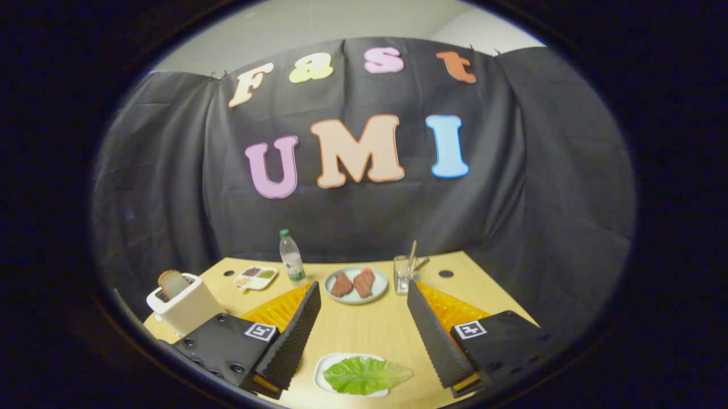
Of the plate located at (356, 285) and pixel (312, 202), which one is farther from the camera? pixel (312, 202)
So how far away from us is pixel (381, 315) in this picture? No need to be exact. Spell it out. forty-four centimetres
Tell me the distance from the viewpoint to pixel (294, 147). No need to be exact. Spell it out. seventy-three centimetres
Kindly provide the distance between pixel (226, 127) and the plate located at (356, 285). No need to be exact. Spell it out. one hundred ten centimetres
